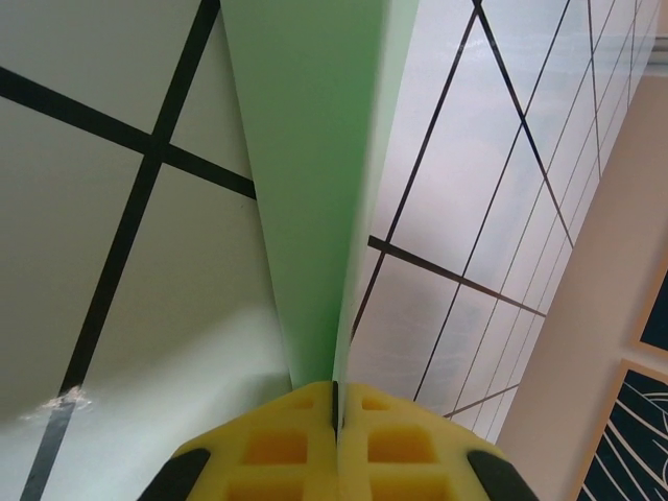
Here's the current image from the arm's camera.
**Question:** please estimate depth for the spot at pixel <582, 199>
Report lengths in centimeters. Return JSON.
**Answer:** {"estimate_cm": 49.6}

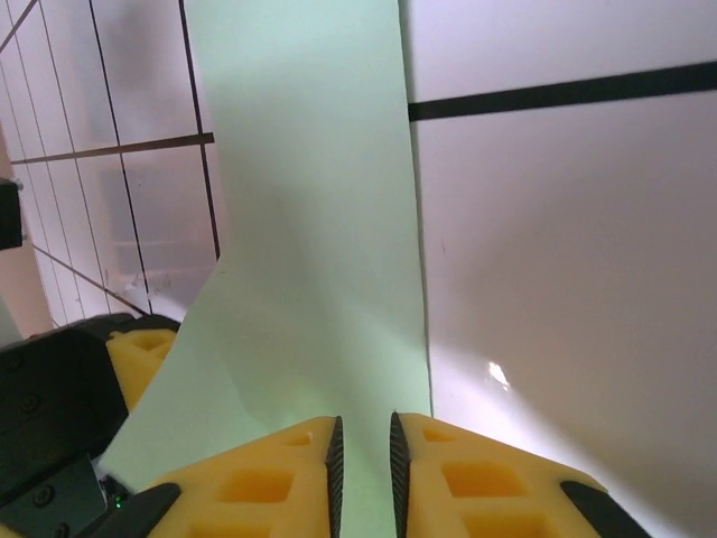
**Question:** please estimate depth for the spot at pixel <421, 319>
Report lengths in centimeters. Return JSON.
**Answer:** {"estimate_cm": 11.2}

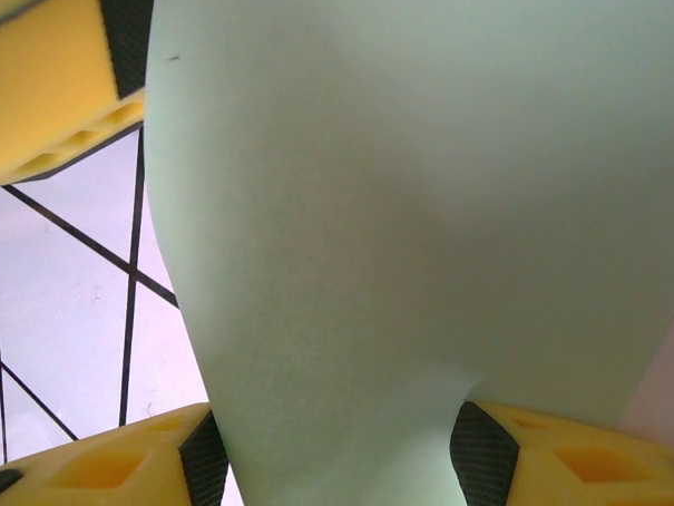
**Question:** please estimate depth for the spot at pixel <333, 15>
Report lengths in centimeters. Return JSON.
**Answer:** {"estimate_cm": 8.5}

